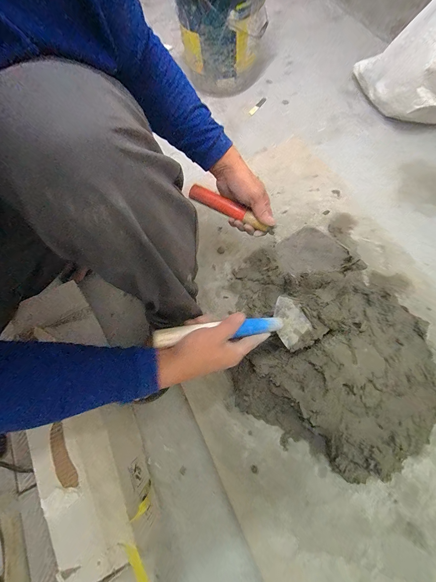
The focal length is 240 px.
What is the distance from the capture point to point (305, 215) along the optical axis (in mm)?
671

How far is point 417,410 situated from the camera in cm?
44.3

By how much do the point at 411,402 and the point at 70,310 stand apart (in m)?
0.747

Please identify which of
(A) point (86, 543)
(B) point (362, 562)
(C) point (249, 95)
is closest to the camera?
(A) point (86, 543)

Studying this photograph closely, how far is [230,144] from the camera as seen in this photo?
0.404m

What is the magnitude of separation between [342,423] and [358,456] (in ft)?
0.206

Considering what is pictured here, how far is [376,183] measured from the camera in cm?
73.0

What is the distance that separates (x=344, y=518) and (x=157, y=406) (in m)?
0.417

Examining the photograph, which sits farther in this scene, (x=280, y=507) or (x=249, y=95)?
(x=249, y=95)

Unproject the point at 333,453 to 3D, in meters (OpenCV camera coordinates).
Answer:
(0.209, 0.294, 0.439)

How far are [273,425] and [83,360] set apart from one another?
396mm

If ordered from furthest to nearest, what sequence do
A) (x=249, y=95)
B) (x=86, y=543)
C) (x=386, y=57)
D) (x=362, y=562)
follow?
(x=249, y=95), (x=386, y=57), (x=362, y=562), (x=86, y=543)

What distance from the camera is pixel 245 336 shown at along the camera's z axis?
1.236 ft

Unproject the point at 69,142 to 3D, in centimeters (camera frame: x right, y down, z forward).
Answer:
(-8.1, -8.1, 13.3)

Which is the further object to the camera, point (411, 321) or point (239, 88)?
point (239, 88)

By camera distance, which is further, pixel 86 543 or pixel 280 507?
pixel 280 507

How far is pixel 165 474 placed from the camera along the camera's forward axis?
0.508 meters

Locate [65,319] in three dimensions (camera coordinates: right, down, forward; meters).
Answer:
(-0.363, 0.068, 0.577)

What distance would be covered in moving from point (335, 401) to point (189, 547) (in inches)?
15.56

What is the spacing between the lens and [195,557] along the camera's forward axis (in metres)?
0.458

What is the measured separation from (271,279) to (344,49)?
113.6 centimetres

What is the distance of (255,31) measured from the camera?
763 millimetres

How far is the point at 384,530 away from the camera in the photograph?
0.440m
